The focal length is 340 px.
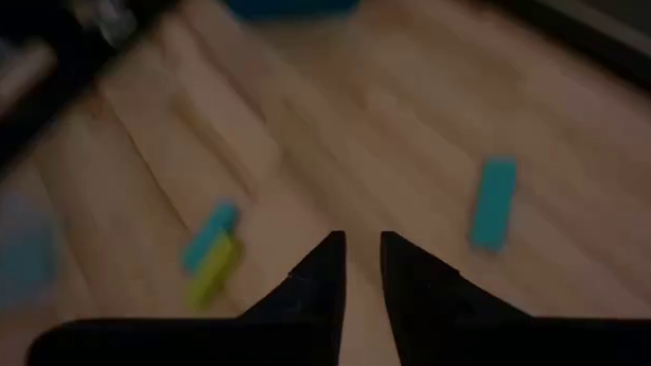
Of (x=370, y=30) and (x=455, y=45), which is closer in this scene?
(x=455, y=45)

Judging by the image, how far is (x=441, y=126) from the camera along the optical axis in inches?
12.74

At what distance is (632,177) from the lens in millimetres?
264

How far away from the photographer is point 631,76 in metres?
0.281

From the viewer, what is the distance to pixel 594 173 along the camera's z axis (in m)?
0.273

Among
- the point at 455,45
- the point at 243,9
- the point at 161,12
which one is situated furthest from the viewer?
the point at 161,12

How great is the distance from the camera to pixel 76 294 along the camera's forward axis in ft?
1.310

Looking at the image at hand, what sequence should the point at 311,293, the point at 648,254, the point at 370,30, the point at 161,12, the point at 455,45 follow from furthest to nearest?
the point at 161,12 → the point at 370,30 → the point at 455,45 → the point at 648,254 → the point at 311,293

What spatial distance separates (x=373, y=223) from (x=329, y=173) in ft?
0.223

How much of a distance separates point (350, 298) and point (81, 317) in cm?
31.3

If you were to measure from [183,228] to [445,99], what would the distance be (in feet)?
1.001

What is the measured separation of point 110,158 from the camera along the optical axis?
447 millimetres

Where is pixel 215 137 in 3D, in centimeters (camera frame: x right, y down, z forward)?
(-12.7, -5.3, 40.4)

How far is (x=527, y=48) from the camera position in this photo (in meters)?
0.320

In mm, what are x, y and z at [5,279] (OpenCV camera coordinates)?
(-393, 119, 427)

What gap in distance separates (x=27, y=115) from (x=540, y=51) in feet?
2.099

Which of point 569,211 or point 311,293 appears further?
point 569,211

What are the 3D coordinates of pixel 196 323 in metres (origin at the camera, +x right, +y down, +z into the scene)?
(-0.013, 0.014, 0.035)

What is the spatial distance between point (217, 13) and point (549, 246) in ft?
1.544

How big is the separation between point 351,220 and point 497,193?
128 millimetres

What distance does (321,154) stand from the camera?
354mm

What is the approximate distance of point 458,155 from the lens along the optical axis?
1.020ft

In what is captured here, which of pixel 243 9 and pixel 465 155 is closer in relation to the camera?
pixel 465 155
